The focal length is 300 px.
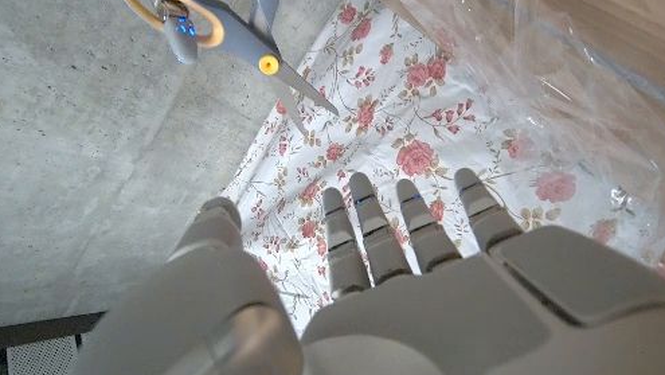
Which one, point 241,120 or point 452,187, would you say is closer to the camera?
point 452,187

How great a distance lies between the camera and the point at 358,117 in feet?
2.70

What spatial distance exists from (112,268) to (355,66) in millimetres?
1178

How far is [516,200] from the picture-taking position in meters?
0.55

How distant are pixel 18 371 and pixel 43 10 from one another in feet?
3.63

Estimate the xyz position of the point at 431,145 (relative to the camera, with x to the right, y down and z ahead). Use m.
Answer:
(0.226, -0.086, 0.669)

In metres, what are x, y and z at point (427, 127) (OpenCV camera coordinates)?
(0.222, -0.127, 0.686)

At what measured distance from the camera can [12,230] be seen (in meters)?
0.93

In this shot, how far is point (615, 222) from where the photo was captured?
1.540 ft

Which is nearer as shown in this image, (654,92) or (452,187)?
(654,92)

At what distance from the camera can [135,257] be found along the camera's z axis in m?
1.26

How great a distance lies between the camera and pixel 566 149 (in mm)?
529

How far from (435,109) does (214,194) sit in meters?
0.96

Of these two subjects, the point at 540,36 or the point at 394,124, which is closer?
the point at 540,36

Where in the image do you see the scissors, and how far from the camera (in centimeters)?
(218, 18), 23.0 centimeters

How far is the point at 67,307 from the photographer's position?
123.0 centimetres

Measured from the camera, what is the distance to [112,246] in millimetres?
1164

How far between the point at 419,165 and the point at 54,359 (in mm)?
1466
